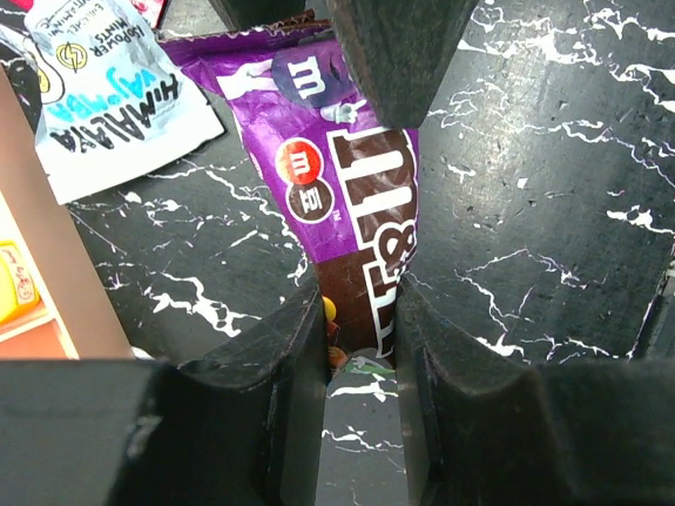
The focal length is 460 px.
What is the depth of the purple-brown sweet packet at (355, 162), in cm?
11.9
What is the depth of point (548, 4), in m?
0.242
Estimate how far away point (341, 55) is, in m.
0.109
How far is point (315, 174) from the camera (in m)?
0.110
